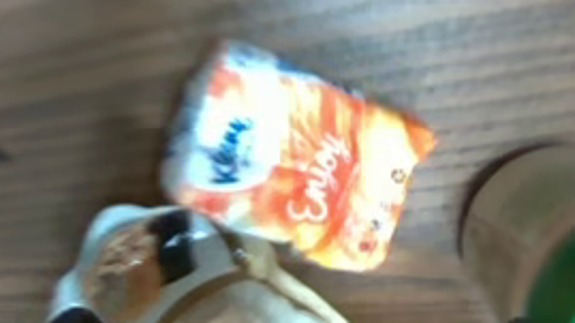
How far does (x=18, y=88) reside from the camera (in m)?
0.23

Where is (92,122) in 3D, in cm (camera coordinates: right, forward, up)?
(-6.5, 23.4, 1.3)

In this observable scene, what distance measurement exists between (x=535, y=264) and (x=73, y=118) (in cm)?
15.2

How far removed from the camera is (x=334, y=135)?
0.695 ft

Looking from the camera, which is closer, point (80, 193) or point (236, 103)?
point (236, 103)

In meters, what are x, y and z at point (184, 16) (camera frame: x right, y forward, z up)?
(-0.034, 0.225, 0.048)

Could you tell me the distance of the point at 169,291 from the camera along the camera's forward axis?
224mm

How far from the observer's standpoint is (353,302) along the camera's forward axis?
259 millimetres

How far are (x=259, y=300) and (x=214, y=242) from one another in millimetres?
24

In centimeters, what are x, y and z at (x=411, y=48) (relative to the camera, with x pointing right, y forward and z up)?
(4.2, 23.2, 3.8)

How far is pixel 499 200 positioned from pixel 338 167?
5.6 centimetres

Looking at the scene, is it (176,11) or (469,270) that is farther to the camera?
(469,270)

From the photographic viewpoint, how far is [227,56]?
0.21m

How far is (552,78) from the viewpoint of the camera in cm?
23.7

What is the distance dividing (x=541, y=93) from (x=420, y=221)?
62 millimetres

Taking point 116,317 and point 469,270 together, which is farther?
point 469,270

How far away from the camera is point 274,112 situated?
0.21 m

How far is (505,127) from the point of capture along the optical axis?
242 millimetres

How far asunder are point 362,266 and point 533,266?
0.06m

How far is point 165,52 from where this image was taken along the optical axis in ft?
0.75

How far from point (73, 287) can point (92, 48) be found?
0.252ft
